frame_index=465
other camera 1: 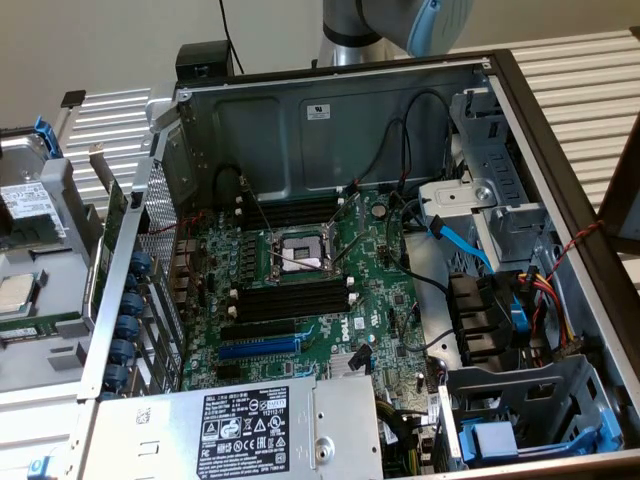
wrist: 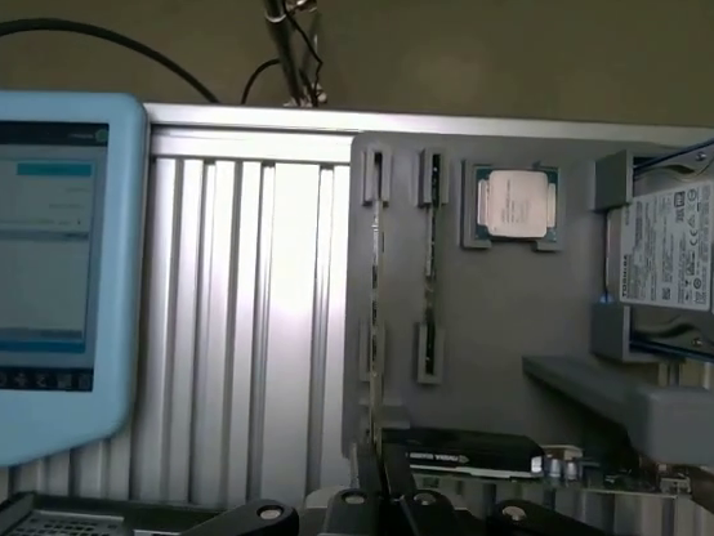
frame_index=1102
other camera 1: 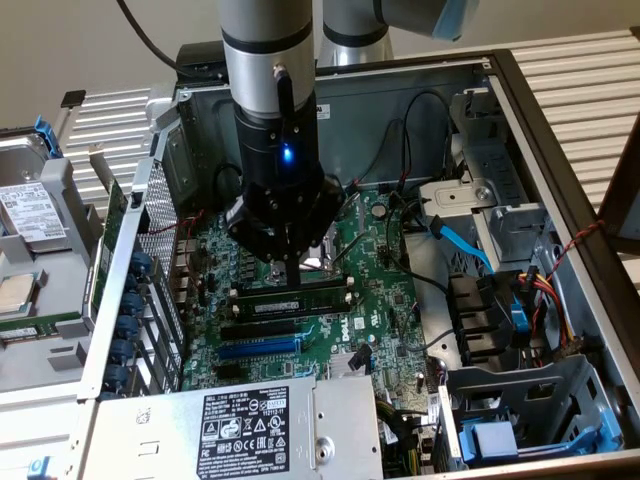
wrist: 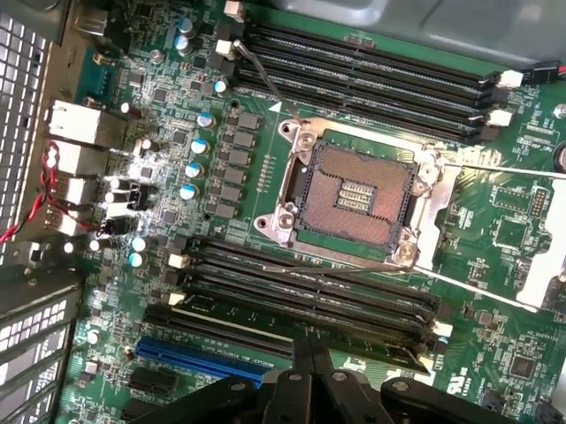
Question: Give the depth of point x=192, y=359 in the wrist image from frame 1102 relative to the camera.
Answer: 7.8 inches or so.

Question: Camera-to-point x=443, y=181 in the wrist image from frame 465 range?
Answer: It's about 12.2 inches away.

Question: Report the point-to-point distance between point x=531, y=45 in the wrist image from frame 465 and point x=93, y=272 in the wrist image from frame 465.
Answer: That's roughly 48.4 inches.

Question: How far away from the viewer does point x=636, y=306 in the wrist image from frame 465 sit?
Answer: 11.7 inches or so.

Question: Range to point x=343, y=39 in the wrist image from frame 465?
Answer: The depth is 47.6 inches.

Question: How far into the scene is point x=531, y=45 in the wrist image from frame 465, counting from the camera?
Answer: Roughly 48.7 inches.

